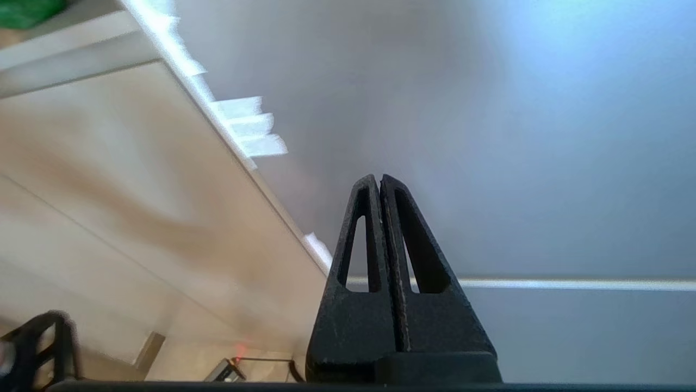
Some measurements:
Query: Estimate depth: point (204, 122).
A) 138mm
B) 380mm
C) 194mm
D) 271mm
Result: B
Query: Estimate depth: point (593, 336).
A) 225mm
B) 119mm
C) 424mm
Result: C
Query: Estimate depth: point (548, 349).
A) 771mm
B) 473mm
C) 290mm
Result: B
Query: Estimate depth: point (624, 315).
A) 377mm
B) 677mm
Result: A
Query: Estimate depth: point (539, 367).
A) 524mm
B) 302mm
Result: A
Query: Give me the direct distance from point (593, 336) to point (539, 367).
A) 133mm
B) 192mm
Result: A
